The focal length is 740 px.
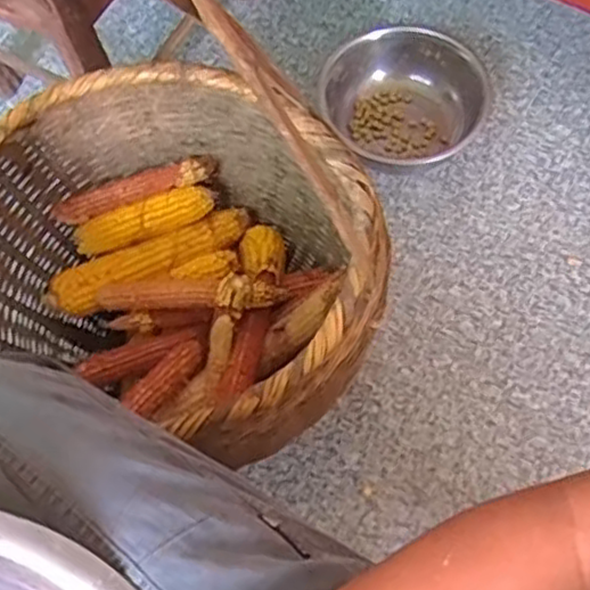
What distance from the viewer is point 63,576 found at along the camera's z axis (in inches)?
16.02

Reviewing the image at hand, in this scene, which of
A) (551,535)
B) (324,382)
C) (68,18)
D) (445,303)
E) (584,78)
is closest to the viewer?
(551,535)

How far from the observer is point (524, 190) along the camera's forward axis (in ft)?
3.255

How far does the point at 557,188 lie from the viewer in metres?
0.991

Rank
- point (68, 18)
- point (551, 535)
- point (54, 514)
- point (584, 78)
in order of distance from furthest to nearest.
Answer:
point (584, 78)
point (68, 18)
point (54, 514)
point (551, 535)

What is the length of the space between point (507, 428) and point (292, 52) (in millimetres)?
624

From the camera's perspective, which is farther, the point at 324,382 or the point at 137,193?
the point at 137,193

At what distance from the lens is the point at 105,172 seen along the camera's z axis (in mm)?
859

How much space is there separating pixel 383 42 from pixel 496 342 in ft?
1.402

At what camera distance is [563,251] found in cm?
95.2

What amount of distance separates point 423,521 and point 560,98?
0.620 meters

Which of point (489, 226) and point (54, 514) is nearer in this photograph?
point (54, 514)

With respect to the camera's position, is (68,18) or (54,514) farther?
(68,18)

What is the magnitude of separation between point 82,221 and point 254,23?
476 millimetres

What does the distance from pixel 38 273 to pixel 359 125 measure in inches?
19.00

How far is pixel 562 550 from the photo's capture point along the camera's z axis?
1.195 ft

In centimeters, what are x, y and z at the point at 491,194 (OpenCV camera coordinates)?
(26.6, -13.7, 99.3)

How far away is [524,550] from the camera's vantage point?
367 millimetres

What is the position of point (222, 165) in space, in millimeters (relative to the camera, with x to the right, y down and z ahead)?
(-85, -152, 869)

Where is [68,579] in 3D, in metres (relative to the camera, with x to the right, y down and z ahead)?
(-0.120, 0.151, 0.407)

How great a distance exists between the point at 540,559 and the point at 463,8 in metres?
0.956

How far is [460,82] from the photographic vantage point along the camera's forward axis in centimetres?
100.3

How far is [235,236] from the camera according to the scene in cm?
89.3
